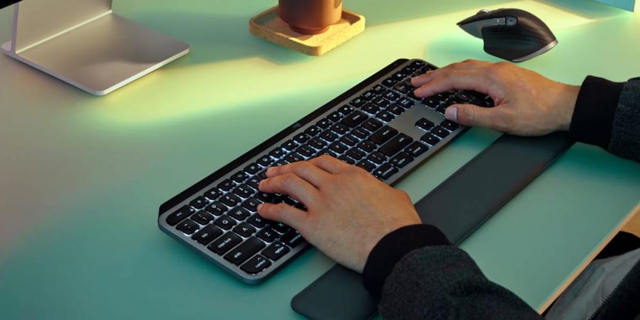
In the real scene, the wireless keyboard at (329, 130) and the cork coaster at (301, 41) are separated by 0.2 meters, point to point.
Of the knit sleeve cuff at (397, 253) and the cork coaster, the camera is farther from the cork coaster.
